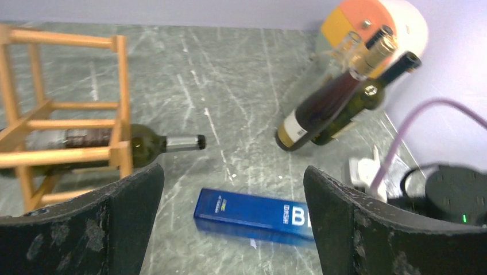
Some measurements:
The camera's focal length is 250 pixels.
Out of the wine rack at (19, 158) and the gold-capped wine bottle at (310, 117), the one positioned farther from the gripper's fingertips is the gold-capped wine bottle.
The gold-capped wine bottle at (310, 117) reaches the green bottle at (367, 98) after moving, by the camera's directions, 11.8cm to the right, 3.9cm up and 0.3cm forward.
